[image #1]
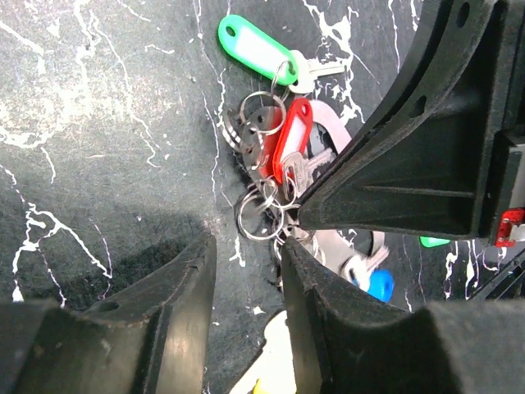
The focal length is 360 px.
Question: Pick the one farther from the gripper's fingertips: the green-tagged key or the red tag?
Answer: The green-tagged key

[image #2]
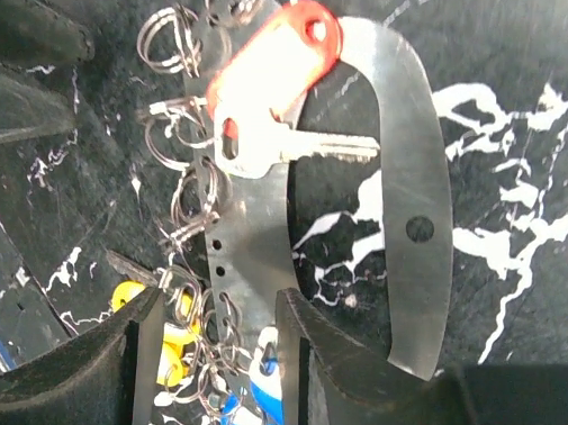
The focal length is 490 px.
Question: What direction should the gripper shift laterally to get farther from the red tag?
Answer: Left

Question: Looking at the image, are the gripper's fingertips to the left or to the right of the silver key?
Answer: Left

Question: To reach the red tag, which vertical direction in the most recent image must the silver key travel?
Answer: Up

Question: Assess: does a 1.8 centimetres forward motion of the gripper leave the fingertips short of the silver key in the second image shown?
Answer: Yes

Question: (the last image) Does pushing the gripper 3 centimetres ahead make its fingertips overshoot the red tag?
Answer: No

